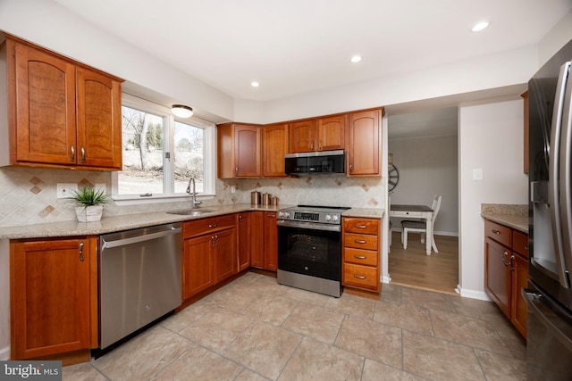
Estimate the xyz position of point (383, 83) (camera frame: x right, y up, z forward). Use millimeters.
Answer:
(1135, 1244, 2492)

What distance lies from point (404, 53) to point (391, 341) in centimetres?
255

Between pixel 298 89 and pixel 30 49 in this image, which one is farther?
pixel 298 89

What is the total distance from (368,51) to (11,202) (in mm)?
3160

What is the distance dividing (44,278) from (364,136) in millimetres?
3010

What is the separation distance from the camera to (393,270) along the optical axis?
309cm

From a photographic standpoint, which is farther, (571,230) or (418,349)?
(418,349)

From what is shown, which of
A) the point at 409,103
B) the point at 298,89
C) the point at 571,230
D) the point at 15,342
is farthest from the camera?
the point at 298,89

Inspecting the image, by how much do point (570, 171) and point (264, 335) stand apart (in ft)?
6.52

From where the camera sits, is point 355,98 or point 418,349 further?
point 355,98

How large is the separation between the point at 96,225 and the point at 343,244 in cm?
224

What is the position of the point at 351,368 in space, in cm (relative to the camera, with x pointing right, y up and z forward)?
(44, -118, 143)

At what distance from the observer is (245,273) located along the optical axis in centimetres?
302

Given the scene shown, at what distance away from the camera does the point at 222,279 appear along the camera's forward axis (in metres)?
2.49

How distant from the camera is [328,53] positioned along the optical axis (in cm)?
209

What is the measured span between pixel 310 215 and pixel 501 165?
2083 mm

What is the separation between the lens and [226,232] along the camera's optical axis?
2576 millimetres

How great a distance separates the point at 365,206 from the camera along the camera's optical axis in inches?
114

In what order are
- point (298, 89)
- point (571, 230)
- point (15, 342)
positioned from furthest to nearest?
point (298, 89), point (15, 342), point (571, 230)

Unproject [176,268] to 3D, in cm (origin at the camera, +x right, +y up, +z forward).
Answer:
(-102, -72, 200)

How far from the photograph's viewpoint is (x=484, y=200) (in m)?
2.35

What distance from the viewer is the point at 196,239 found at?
7.20 feet

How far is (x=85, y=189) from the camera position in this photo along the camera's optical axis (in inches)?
71.1
